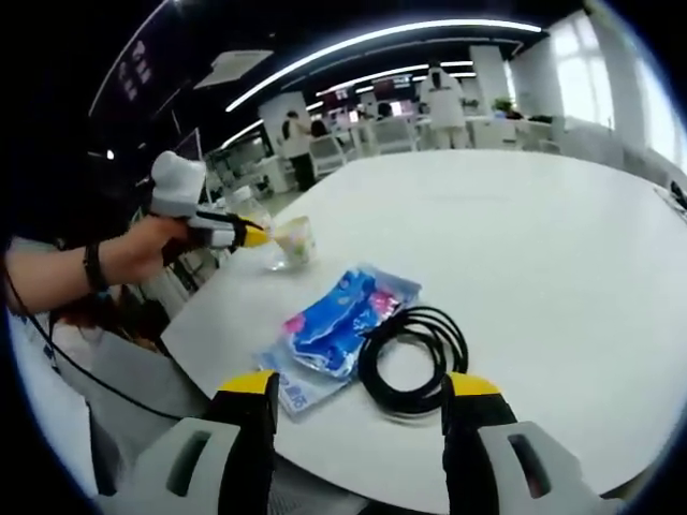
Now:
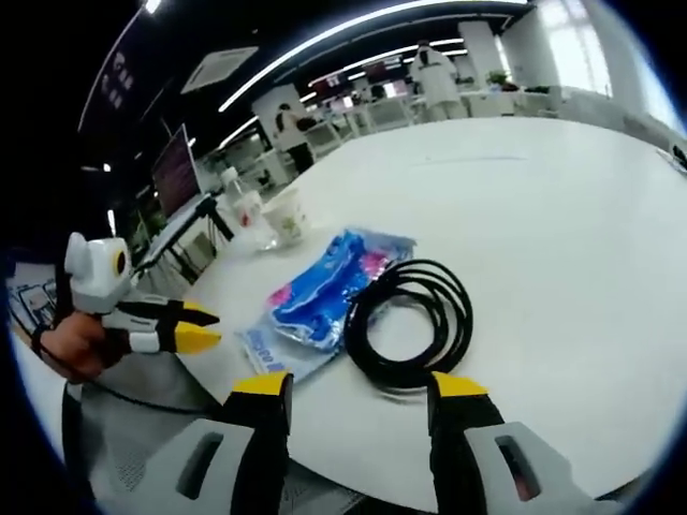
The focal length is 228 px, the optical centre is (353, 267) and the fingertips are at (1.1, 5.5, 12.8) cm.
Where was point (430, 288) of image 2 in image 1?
[432, 329]
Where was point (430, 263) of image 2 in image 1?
[434, 310]
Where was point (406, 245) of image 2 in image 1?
[412, 288]
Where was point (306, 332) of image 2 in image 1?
[322, 361]
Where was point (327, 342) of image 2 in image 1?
[342, 372]
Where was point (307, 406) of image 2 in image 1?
[323, 425]
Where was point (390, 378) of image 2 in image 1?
[397, 405]
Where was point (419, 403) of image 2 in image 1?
[422, 426]
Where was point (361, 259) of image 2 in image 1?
[371, 297]
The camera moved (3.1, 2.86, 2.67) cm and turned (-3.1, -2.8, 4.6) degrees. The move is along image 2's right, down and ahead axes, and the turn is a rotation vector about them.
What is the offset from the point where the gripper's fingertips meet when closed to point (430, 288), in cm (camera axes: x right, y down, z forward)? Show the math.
In image 1: (432, 329)
Lens distortion: too large to triangulate
Depth ≈ 20.0 cm
Right of the camera ≈ 7.1 cm
Down from the camera ≈ 1.9 cm
Offset = (right, down, depth) - fingertips = (7.1, 1.9, 20.0) - (1.1, 5.5, 12.8) = (6.0, -3.6, 7.2) cm
Between the fingers? no
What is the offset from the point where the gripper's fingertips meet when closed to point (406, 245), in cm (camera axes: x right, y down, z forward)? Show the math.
In image 1: (412, 288)
Lens distortion: small
Corrected for the turn = (412, 288) rotated by (3.1, 2.8, -4.6) degrees = (425, 271)
Disparity in y = 271 - 245 = 26 px
Pixels from centre = 271 - 267 = 4 px
Depth = (focal length * move down - pixels from centre * move ahead) / disparity = (228 * 2.86 - 4 * 2.67) / 26 = (652.08 - 10.68) / 26 = 641.4 / 26 = 24.7 cm
Right of the camera ≈ 5.9 cm
Down from the camera ≈ -2.4 cm
Offset = (right, down, depth) - fingertips = (5.9, -2.4, 24.7) - (1.1, 5.5, 12.8) = (4.8, -7.9, 11.9) cm
Between the fingers? no
